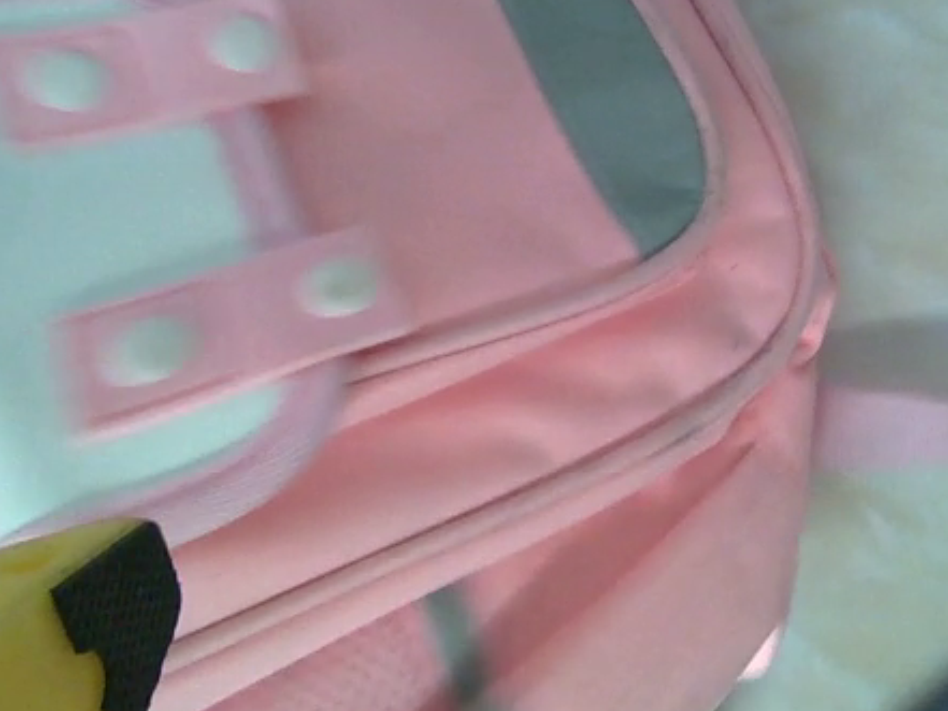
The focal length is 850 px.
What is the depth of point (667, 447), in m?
0.17
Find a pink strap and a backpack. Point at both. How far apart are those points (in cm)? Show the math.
Pink strap: pixel (211, 54), depth: about 16.7 cm
Backpack: pixel (355, 215), depth: about 16.8 cm
Difference across the image: about 4.3 cm
Depth difference = 16.8 - 16.7 = 0.1 cm
Total distance = sqrt(difference across the image^2 + depth difference^2) = sqrt(4.3^2 + 0.1^2) = 4.3 cm
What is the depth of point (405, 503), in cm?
15.5
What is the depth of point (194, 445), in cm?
13.8
